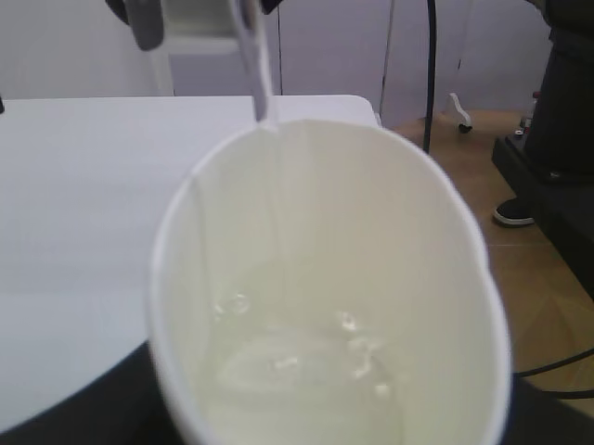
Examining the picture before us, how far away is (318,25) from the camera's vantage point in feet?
5.069

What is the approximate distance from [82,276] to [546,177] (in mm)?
316

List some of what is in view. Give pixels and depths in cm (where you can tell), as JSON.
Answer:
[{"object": "wooden floor", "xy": [548, 307], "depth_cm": 114.6}, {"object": "cup", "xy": [325, 288]}]

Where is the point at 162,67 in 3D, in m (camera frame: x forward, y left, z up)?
(1.471, 0.430, 0.450)

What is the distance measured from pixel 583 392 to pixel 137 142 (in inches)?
38.63

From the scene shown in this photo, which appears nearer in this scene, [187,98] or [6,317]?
[6,317]

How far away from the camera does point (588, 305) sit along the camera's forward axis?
45.29 inches

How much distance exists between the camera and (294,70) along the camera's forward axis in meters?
1.617

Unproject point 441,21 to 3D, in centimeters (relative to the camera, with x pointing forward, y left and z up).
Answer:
(174.5, -54.7, 70.5)

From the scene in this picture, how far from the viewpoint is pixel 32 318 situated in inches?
10.87

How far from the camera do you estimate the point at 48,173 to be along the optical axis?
0.406 m

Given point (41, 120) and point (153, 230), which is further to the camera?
point (41, 120)

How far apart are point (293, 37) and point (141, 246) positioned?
1.369 meters

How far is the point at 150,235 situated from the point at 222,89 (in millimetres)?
1336

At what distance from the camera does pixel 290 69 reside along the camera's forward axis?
1612 millimetres

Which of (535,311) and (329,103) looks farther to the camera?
(535,311)

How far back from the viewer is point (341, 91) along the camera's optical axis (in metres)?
1.701

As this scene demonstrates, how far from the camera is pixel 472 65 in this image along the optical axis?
73.55 inches
